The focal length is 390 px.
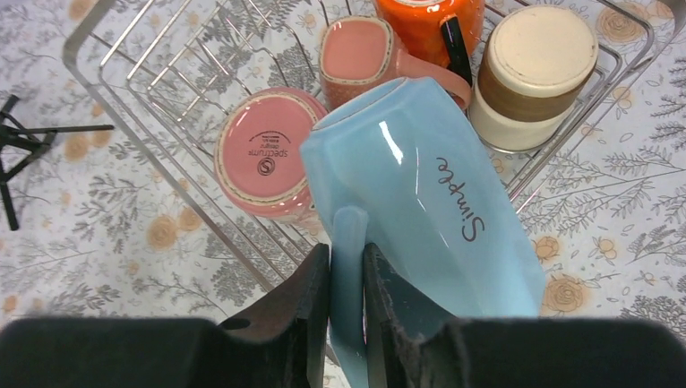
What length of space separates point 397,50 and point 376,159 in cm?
14.7

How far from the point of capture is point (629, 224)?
0.306 meters

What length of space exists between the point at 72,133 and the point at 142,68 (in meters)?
0.133

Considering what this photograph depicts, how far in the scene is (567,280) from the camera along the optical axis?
311 millimetres

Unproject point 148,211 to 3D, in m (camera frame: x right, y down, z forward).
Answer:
(-0.223, 0.021, 0.444)

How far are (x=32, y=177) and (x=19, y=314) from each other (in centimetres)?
17.3

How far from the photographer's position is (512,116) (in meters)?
0.266

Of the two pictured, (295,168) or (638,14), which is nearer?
(295,168)

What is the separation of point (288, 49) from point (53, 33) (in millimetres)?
369

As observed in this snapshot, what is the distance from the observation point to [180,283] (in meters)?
0.415

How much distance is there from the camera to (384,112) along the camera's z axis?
0.455 feet

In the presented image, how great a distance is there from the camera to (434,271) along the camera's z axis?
13.5 centimetres

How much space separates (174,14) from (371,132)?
0.460m

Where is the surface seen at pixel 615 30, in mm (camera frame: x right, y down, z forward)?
(239, -143, 337)

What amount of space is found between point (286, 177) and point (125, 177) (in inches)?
12.37

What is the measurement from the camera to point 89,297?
17.54 inches

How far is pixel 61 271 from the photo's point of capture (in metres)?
0.465

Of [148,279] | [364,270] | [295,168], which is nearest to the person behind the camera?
[364,270]

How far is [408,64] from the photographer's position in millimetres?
260

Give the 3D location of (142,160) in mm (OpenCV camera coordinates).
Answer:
(-236, -39, 459)

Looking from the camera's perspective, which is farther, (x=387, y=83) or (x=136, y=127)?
(x=136, y=127)

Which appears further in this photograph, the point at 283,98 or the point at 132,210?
the point at 132,210

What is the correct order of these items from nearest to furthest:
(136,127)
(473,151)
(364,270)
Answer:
(364,270) < (473,151) < (136,127)
